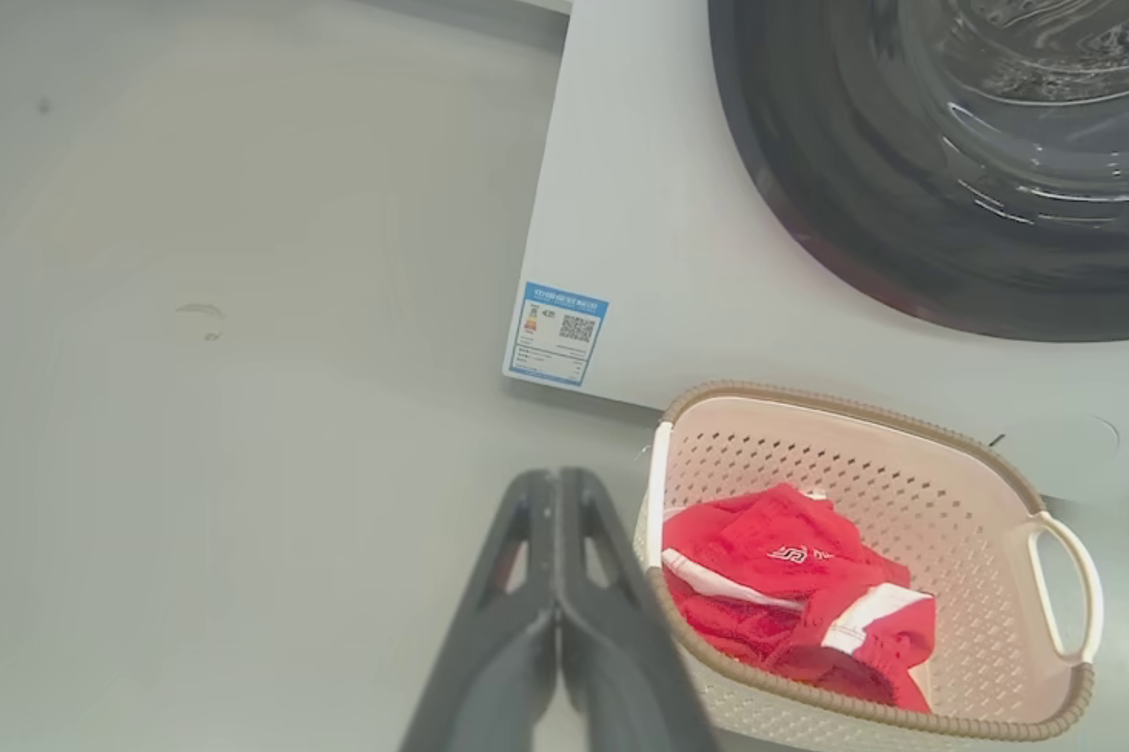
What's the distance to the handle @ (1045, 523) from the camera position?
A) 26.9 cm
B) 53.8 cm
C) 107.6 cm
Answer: B) 53.8 cm
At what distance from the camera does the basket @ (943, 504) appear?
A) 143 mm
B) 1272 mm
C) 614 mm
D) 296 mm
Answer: C) 614 mm
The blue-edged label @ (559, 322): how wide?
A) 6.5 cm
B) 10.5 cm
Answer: A) 6.5 cm
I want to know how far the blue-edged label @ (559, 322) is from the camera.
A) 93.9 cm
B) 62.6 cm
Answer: B) 62.6 cm
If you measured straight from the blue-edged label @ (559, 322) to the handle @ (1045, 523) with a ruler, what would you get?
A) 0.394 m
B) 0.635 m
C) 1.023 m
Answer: A) 0.394 m
